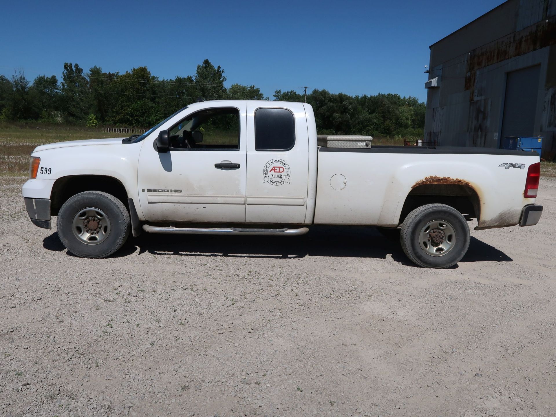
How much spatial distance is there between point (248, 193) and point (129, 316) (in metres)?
2.10

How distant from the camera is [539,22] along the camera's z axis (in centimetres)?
2578

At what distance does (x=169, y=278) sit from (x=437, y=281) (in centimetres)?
319

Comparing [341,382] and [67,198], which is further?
[67,198]

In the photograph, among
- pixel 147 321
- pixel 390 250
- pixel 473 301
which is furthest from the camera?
pixel 390 250

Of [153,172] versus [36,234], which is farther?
[36,234]

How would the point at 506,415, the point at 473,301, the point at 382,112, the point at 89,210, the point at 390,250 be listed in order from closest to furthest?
1. the point at 506,415
2. the point at 473,301
3. the point at 89,210
4. the point at 390,250
5. the point at 382,112

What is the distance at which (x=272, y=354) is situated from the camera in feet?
11.7

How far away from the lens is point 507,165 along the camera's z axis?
5602 mm

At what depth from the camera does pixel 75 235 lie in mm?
5723

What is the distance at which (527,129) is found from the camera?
2731 cm

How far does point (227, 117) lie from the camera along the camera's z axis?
19.3 feet

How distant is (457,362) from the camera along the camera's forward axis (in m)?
3.53

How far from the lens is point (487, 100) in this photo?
31797mm

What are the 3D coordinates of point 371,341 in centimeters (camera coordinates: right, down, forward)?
(80, 115, 384)

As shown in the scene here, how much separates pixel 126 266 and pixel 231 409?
3.18m

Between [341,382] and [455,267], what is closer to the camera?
[341,382]

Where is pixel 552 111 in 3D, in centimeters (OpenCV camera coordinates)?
(1489, -527, 2423)

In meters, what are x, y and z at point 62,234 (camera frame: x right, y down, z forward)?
(-2.75, 0.33, 5.70)

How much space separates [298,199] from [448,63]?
3835 cm

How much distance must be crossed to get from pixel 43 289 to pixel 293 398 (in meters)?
3.16

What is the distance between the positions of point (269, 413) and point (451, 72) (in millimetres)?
40461

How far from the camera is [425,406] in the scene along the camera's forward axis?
2979 mm
